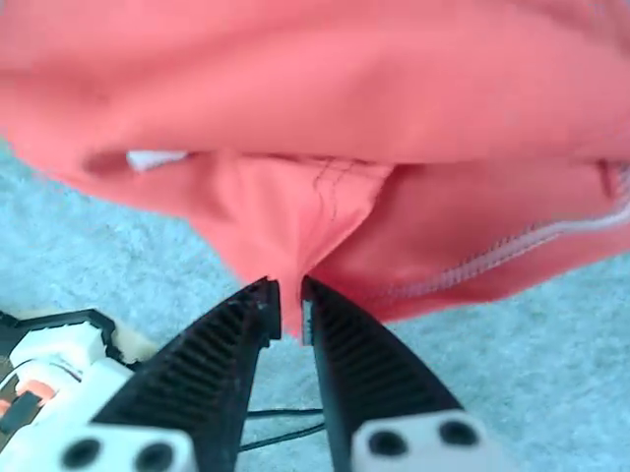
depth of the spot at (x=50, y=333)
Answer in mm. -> 253 millimeters
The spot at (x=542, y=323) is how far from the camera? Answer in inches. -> 7.5 inches
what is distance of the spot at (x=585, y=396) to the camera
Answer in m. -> 0.213 meters
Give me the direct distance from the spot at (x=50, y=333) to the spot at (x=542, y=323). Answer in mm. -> 253 millimeters
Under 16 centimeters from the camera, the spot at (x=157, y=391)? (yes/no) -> Yes
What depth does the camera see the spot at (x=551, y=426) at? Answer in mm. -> 232 millimeters
